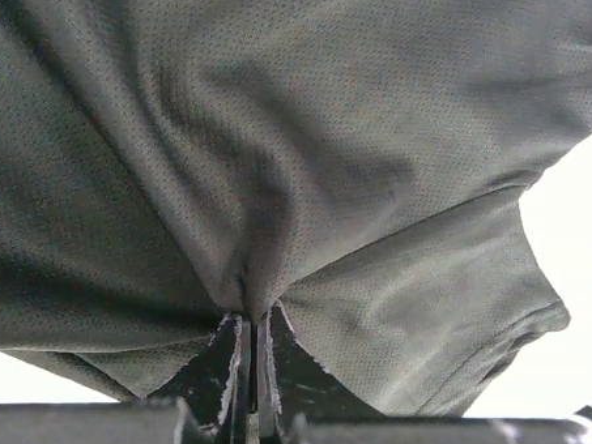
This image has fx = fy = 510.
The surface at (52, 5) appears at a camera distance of 4.0 inches.
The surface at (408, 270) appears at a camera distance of 6.4 inches.
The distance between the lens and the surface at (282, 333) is 4.5 inches.
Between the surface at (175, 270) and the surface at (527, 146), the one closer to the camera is the surface at (175, 270).
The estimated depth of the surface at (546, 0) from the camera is 5.8 inches.
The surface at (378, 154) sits 5.6 inches from the camera.
